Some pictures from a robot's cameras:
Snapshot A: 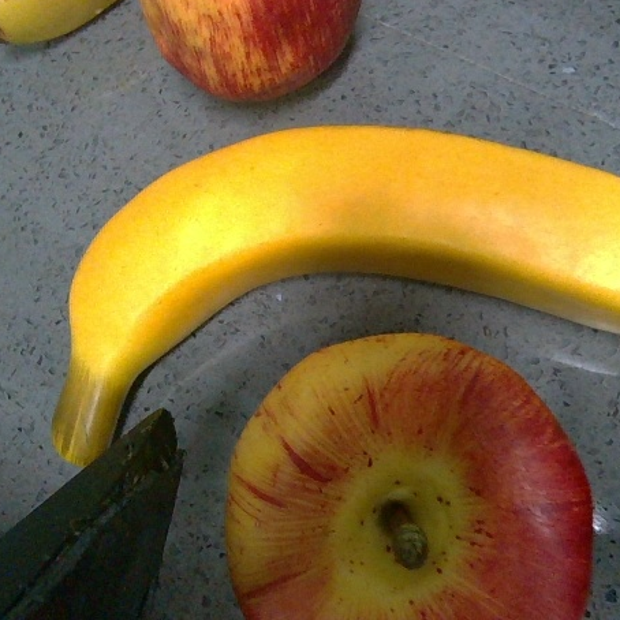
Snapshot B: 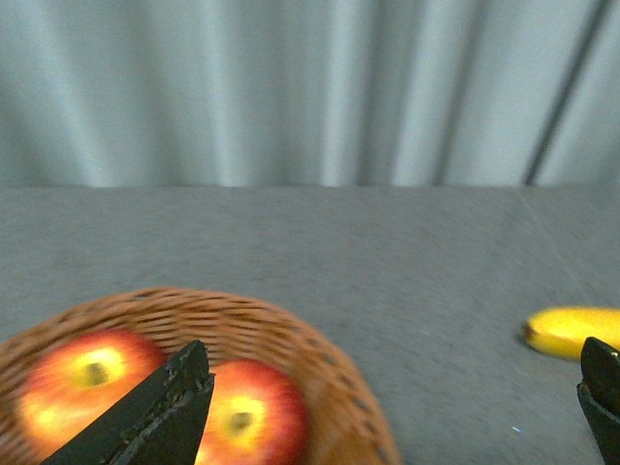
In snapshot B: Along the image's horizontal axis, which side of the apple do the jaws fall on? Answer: Right.
